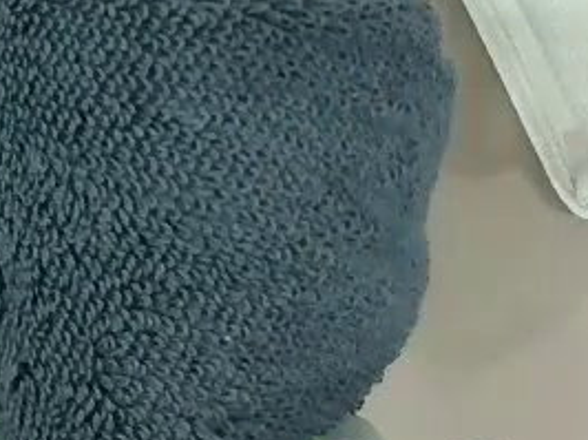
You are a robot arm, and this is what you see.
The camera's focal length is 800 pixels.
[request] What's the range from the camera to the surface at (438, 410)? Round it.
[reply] 34 cm.
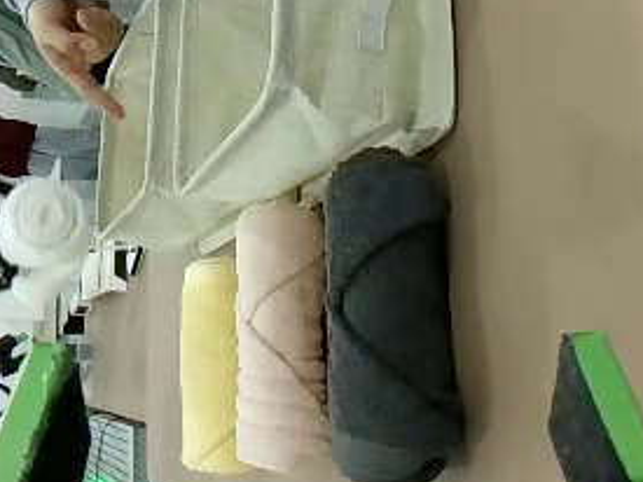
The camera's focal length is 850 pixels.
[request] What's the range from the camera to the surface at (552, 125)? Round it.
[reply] 46 cm.
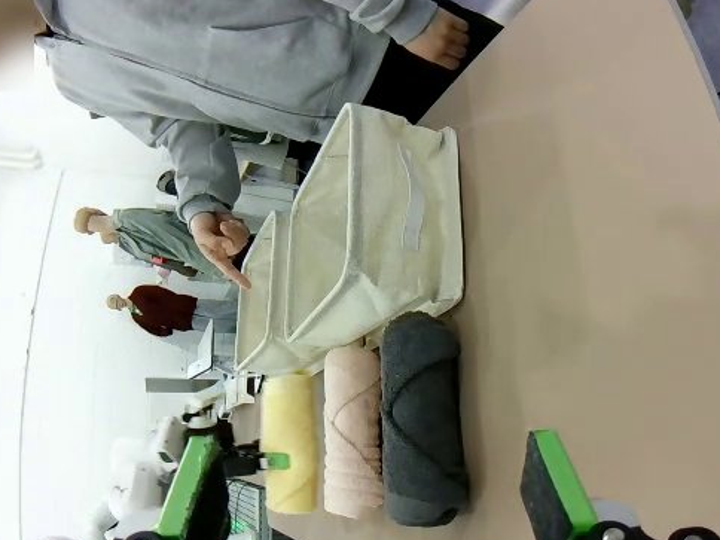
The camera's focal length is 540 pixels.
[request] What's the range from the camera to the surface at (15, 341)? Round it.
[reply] 437 cm.
